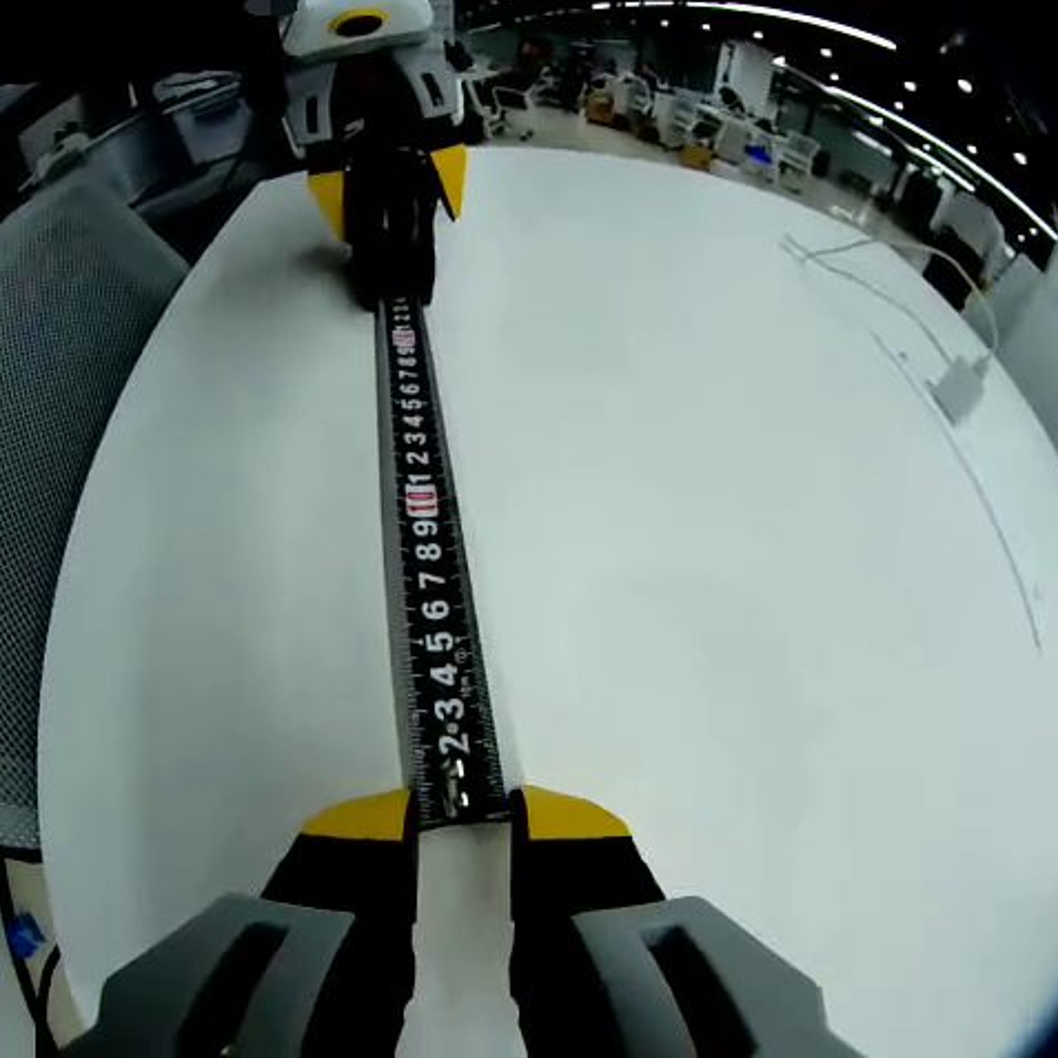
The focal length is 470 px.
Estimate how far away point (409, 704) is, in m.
0.130
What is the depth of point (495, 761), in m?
0.121
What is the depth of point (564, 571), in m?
0.152
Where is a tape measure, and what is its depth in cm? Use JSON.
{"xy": [440, 664], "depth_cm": 13.7}
